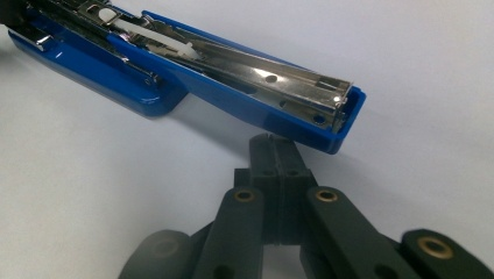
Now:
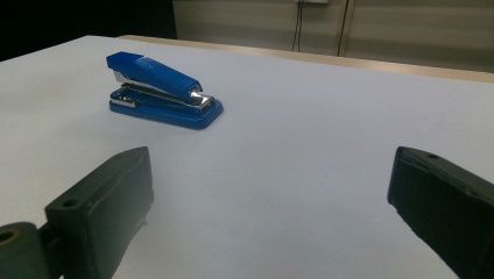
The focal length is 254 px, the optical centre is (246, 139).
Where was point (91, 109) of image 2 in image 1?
out of view
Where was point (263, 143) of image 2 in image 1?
hidden
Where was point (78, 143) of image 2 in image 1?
out of view
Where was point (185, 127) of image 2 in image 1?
[131, 106]
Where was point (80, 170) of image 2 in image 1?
out of view
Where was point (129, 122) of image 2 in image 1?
[39, 80]
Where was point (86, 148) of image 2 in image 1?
out of view
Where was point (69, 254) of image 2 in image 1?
on the gripper
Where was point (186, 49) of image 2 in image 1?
out of view
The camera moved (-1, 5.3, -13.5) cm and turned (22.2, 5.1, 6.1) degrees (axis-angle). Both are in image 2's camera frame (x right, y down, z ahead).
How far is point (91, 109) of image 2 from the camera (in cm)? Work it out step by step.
Match in image 1: out of view, so can't triangulate
Depth ≈ 30.0 cm
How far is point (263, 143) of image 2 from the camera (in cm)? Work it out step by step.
Match in image 1: hidden, so can't triangulate
Depth ≈ 23.3 cm
